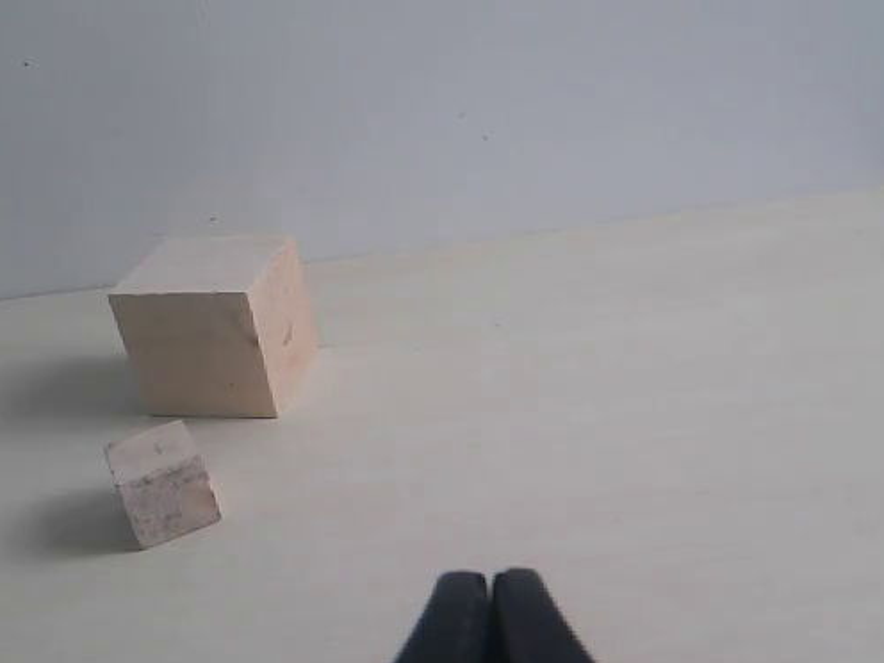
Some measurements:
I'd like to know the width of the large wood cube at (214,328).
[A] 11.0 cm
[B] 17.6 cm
A
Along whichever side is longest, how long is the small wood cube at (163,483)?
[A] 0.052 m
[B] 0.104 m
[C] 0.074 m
A
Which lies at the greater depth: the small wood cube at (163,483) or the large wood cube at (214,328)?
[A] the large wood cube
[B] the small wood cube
A
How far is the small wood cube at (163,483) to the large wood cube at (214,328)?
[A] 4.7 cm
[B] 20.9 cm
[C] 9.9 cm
C
